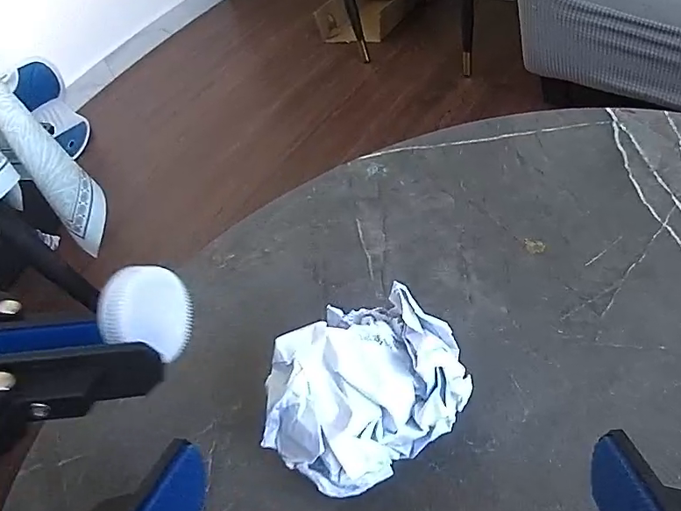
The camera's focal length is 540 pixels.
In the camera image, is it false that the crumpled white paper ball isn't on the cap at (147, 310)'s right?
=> yes
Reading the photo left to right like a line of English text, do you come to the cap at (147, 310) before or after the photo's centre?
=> before
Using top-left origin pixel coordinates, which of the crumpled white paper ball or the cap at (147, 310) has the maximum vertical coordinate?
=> the crumpled white paper ball
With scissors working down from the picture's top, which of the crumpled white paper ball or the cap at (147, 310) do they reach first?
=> the cap
